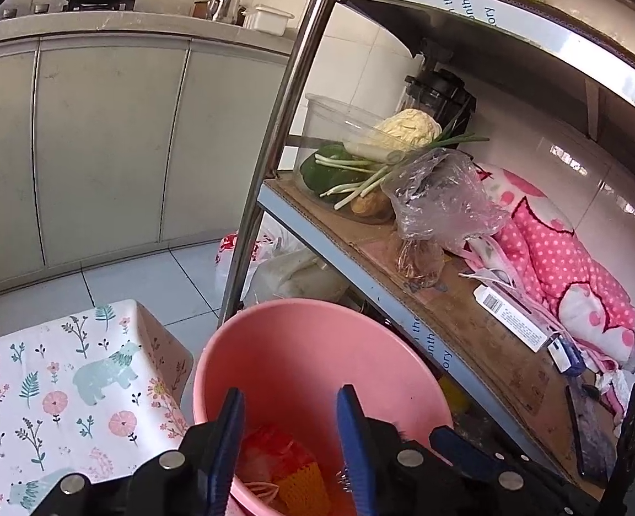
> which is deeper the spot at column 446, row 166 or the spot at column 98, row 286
The spot at column 98, row 286
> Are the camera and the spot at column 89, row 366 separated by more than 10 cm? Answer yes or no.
Yes
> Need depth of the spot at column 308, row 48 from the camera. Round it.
47 cm
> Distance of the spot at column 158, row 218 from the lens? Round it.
100 cm
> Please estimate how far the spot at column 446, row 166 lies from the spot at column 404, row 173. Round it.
8 cm
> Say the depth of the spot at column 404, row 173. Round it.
46 cm
